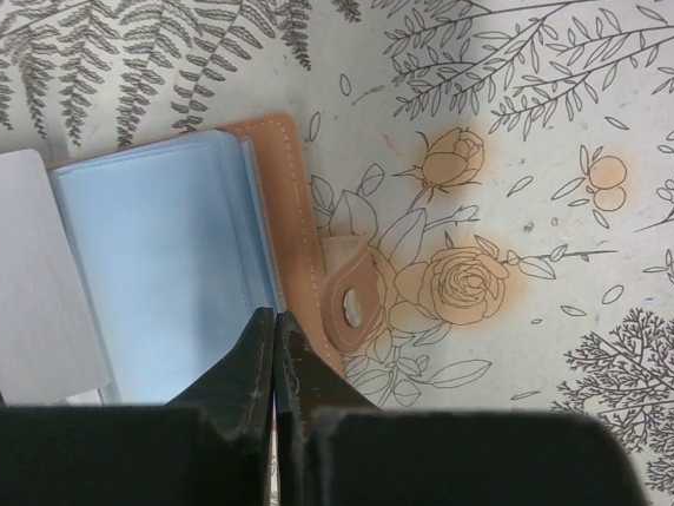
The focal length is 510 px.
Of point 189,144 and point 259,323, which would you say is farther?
point 189,144

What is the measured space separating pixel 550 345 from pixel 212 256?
0.368 ft

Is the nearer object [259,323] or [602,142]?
[259,323]

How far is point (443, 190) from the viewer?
0.531 feet

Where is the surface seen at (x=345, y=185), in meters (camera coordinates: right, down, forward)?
(0.002, -0.021, 0.163)

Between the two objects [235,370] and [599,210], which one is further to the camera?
[599,210]

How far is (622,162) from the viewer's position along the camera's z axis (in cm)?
15.8

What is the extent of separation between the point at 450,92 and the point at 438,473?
0.461 ft

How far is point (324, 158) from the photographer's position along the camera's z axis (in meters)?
0.16

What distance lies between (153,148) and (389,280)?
0.283 ft

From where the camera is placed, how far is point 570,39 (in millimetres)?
151

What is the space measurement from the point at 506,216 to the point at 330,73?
69mm

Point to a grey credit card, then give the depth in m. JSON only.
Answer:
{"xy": [8, 267], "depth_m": 0.151}

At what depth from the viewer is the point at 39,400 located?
0.16m

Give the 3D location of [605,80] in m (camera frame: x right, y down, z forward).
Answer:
(0.075, -0.049, 0.153)

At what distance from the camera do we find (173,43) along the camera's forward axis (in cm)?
15.5

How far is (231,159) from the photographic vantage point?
0.501ft

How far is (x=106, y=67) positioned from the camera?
0.516 ft
